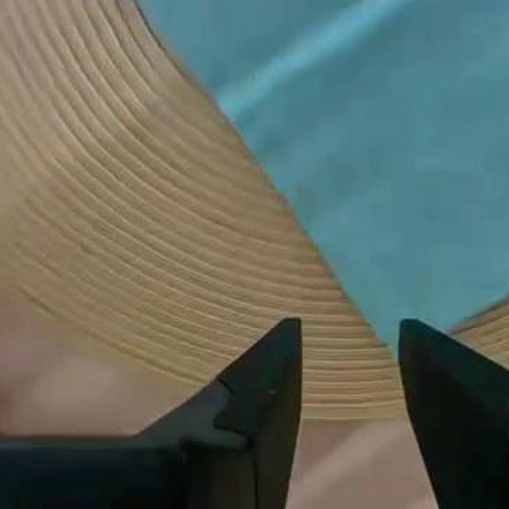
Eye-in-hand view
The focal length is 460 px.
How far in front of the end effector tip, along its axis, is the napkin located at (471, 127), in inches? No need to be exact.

3 inches

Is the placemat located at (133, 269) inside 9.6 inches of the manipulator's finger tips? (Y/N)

Y

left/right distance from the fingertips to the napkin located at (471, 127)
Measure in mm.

right by 47 millimetres

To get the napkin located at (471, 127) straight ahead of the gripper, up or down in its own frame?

up

